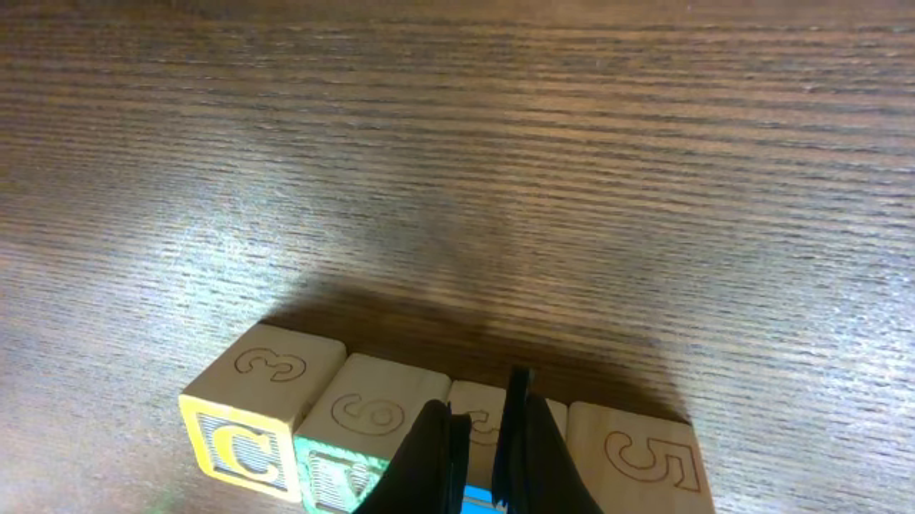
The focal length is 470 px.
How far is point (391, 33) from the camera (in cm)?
9.0
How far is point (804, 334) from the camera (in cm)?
9.5
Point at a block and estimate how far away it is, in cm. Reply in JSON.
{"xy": [249, 399], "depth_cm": 11.0}
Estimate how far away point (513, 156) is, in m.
0.094
